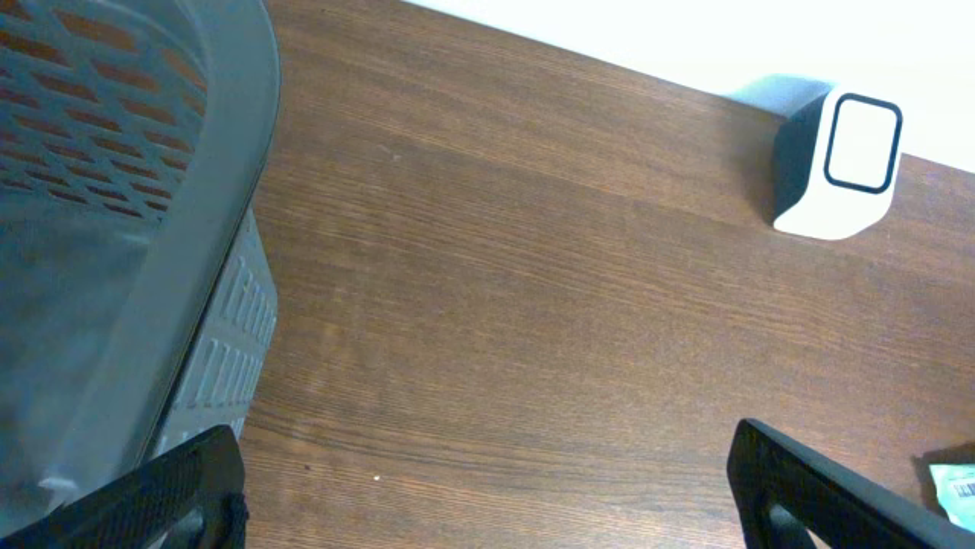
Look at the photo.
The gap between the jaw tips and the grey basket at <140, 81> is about 220 mm.
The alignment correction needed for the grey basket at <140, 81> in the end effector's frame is 148 mm left and 55 mm up.
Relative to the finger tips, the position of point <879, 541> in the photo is lower.
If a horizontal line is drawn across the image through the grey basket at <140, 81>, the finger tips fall below it.
